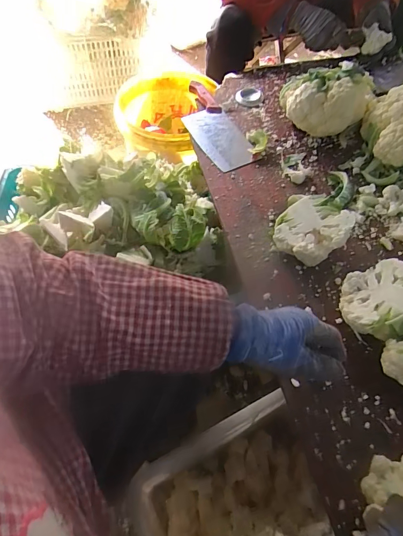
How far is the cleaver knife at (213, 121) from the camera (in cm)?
75.9
